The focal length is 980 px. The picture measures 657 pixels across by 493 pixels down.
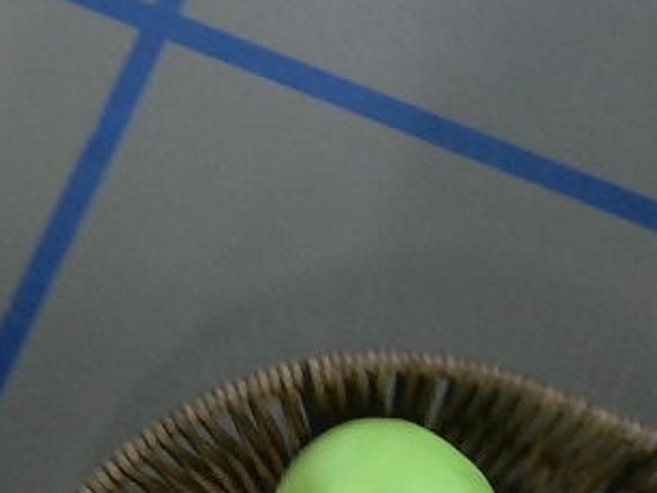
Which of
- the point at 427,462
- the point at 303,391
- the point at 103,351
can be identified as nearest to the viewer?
the point at 427,462

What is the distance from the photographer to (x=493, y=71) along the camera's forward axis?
1.107 feet

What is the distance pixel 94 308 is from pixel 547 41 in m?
0.177

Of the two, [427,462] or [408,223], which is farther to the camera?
[408,223]

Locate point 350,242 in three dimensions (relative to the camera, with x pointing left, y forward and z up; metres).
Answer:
(-0.007, 0.327, 0.001)

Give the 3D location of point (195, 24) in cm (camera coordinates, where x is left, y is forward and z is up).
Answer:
(4.5, 33.3, 7.5)

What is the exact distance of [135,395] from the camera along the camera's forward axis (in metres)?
0.316

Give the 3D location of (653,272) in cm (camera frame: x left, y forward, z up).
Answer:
(-10.8, 33.3, -0.9)

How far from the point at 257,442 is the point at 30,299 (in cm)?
9.0

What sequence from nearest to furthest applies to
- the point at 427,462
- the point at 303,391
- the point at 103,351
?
1. the point at 427,462
2. the point at 303,391
3. the point at 103,351

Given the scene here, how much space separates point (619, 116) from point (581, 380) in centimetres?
9.0

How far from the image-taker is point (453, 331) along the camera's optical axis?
0.326 metres

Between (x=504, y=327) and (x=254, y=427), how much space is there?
9.3cm

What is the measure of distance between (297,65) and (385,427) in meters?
0.131

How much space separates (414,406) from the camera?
0.289 meters

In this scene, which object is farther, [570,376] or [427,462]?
[570,376]

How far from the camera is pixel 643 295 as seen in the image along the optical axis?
13.05 inches

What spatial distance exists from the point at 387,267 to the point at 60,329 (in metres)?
0.109

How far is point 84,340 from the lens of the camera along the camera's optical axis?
31.7 centimetres

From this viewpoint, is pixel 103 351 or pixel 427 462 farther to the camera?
pixel 103 351

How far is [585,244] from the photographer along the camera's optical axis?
1.090 ft

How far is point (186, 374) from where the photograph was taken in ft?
1.043

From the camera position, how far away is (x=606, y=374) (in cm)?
32.7
